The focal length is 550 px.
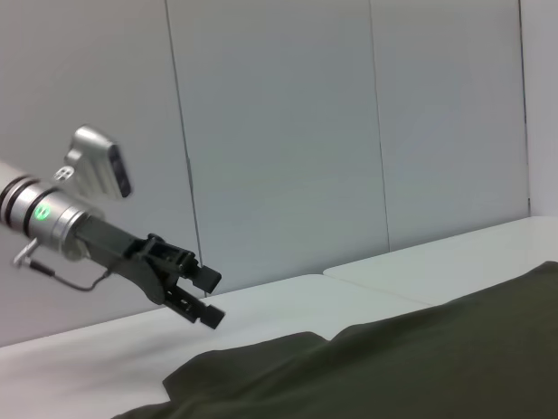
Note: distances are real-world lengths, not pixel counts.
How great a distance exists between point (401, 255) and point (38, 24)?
71.4 cm

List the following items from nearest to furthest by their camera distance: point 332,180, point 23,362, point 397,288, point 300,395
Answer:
1. point 300,395
2. point 23,362
3. point 397,288
4. point 332,180

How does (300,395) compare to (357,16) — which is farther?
(357,16)

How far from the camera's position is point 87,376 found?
2.056 ft

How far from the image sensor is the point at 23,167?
757 millimetres

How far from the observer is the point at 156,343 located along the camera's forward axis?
2.330 ft

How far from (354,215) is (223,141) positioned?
0.995 ft

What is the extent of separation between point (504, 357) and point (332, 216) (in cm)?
50.5

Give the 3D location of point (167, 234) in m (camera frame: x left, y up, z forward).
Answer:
(0.175, -0.040, 0.863)

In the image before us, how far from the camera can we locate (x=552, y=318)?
62.7cm

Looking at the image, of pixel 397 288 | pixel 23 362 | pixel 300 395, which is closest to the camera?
pixel 300 395

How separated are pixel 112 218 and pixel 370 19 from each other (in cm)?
57.8

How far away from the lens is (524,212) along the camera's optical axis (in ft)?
4.110

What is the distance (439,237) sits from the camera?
3.768 feet

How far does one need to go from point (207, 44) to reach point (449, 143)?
55.1cm

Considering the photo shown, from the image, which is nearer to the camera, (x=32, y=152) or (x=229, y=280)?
(x=32, y=152)

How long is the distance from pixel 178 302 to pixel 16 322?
0.296 m

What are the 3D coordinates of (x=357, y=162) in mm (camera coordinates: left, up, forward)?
(-148, 89, 1029)

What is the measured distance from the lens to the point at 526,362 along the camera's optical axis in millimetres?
523

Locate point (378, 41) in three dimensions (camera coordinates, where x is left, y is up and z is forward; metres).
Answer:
(-0.184, 0.312, 1.017)

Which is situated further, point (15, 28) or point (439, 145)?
point (439, 145)

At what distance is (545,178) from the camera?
120.1 cm

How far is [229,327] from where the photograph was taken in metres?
0.741
